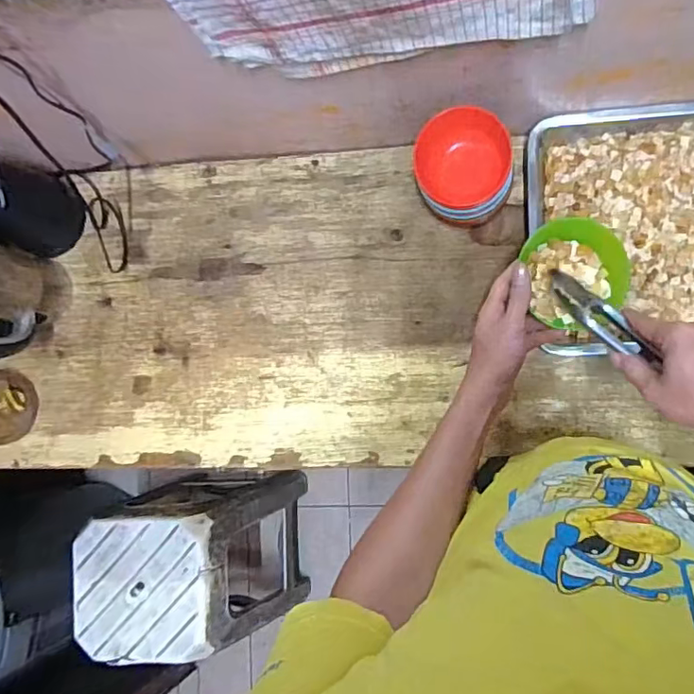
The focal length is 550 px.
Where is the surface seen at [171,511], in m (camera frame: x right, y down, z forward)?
(-0.365, 0.357, 1.234)

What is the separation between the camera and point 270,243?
82.9 cm

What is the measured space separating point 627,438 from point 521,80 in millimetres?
446

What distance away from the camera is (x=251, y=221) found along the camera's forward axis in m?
0.841

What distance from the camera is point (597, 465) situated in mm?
427

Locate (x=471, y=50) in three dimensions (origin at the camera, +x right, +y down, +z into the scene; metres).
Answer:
(0.133, -0.303, 0.580)

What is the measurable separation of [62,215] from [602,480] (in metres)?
0.852

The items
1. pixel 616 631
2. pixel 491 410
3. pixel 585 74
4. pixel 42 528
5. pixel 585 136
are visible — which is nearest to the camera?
pixel 616 631

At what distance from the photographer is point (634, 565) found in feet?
0.954

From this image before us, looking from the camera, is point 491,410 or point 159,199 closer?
point 491,410

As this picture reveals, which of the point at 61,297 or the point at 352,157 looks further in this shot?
the point at 61,297

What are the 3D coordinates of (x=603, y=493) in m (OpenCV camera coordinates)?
(0.186, 0.106, 0.369)

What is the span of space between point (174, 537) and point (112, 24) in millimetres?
893

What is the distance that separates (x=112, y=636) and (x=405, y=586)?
37.81 inches

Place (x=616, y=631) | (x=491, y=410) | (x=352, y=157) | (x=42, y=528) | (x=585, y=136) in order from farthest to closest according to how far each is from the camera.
(x=42, y=528)
(x=352, y=157)
(x=585, y=136)
(x=491, y=410)
(x=616, y=631)

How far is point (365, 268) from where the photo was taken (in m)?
0.783

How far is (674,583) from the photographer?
268mm

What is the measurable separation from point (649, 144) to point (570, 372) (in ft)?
0.979

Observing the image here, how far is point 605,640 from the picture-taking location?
0.235 m

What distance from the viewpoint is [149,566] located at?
45.85 inches

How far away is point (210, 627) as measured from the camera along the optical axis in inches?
44.17

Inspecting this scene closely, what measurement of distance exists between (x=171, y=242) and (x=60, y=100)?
0.218 m

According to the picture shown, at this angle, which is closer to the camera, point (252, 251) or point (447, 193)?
point (447, 193)
